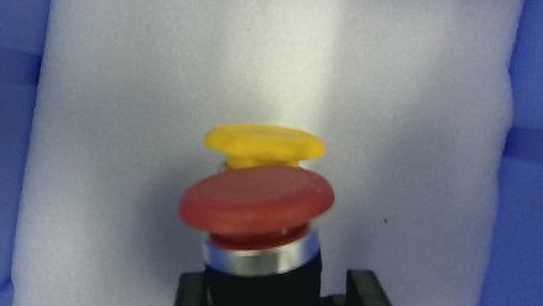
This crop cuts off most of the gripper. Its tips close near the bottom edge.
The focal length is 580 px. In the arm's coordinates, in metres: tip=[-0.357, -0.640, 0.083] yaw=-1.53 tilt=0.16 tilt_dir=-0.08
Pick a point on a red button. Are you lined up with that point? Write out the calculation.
Red button: at (249, 206)
Spot straight below the gripper: (276, 305)
Offset right in the image ≈ -0.008 m
Offset up in the image ≈ 0.030 m
Image right, in the arm's axes = (cos(yaw), sin(yaw)) = (cos(-1.53), sin(-1.53)) = (0.041, -0.999)
Image up, in the arm's axes = (-sin(yaw), cos(yaw)) = (0.999, 0.041)
Move = offset right × image right + offset up × image up = -0.008 × (0.041, -0.999) + 0.030 × (0.999, 0.041) = (0.030, 0.009) m
Target = tip + move = (-0.357, -0.640) + (0.030, 0.009) = (-0.327, -0.631) m
Length of the move = √(0.030² + 0.009²) = 0.031 m
Lined up (within 0.02 m)? 0.031 ≥ 0.02, so no
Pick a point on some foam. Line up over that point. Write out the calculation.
Foam: at (179, 36)
Spot straight below the gripper: (276, 305)
Offset right in the image ≈ -0.029 m
Offset up in the image ≈ 0.083 m
Image right, in the arm's axes = (cos(yaw), sin(yaw)) = (cos(-1.53), sin(-1.53)) = (0.041, -0.999)
Image up, in the arm's axes = (-sin(yaw), cos(yaw)) = (0.999, 0.041)
Move = offset right × image right + offset up × image up = -0.029 × (0.041, -0.999) + 0.083 × (0.999, 0.041) = (0.082, 0.032) m
Target = tip + move = (-0.357, -0.640) + (0.082, 0.032) = (-0.275, -0.608) m
Length of the move = √(0.082² + 0.032²) = 0.088 m
Lined up to begin with (within 0.02 m)? 0.088 ≥ 0.02, so no
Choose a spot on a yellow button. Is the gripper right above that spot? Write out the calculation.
Yellow button: at (251, 146)
Spot straight below the gripper: (276, 305)
Offset right in the image ≈ -0.005 m
Offset up in the image ≈ 0.044 m
Image right, in the arm's axes = (cos(yaw), sin(yaw)) = (cos(-1.53), sin(-1.53)) = (0.041, -0.999)
Image up, in the arm's axes = (-sin(yaw), cos(yaw)) = (0.999, 0.041)
Move = offset right × image right + offset up × image up = -0.005 × (0.041, -0.999) + 0.044 × (0.999, 0.041) = (0.044, 0.007) m
Target = tip + move = (-0.357, -0.640) + (0.044, 0.007) = (-0.313, -0.633) m
Length of the move = √(0.044² + 0.007²) = 0.045 m
Lined up (within 0.02 m)? 0.045 ≥ 0.02, so no
